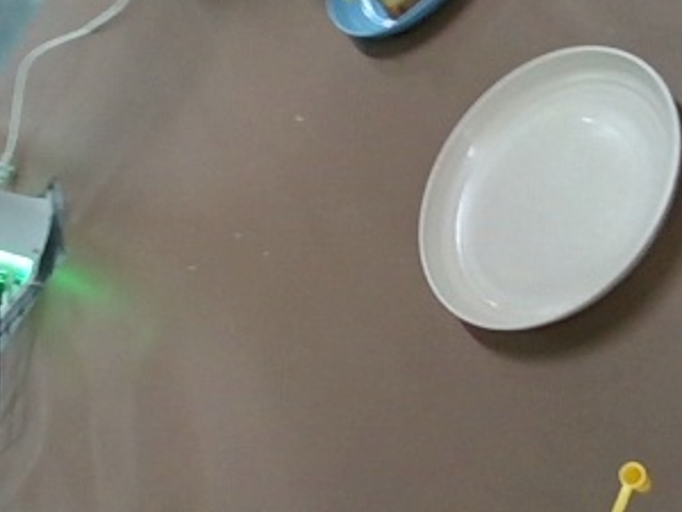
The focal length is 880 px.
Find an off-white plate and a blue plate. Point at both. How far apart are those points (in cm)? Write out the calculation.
Off-white plate: pixel (551, 180), depth ≈ 58.7 cm
Blue plate: pixel (360, 19), depth ≈ 79.7 cm
Difference in the image plane ≈ 21.2 cm
Depth difference = 79.7 − 58.7 = 21.0 cm
Total distance = √(difference in the image plane² + depth difference²) = √(21.2² + 21.0²) = 29.8 cm
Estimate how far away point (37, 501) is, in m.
1.00
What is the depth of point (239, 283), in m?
0.84
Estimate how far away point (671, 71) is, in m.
0.55
